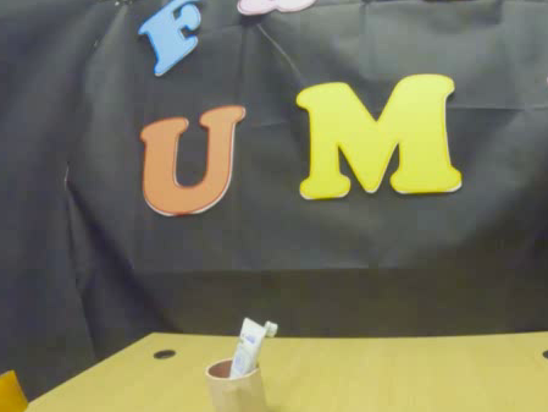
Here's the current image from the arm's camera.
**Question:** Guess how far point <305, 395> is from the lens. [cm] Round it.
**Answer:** The camera is 56 centimetres from point <305, 395>.

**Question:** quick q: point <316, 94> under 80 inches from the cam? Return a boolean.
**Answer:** True

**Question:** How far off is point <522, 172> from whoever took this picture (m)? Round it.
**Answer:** Around 0.68 metres.

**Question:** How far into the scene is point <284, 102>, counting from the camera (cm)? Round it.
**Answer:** Looks like 94 centimetres.

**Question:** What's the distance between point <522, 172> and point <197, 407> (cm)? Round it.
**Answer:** Looks like 79 centimetres.

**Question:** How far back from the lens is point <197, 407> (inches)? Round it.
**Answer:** 22 inches or so.

